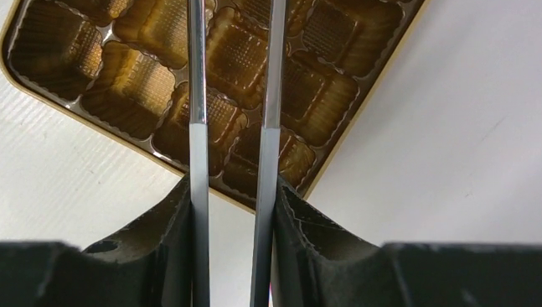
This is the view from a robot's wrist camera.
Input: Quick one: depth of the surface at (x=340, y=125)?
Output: Somewhere near 19.6 centimetres.
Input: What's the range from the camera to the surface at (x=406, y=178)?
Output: I'd estimate 26.5 centimetres.
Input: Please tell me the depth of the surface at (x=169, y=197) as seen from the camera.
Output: 10.9 centimetres or so.
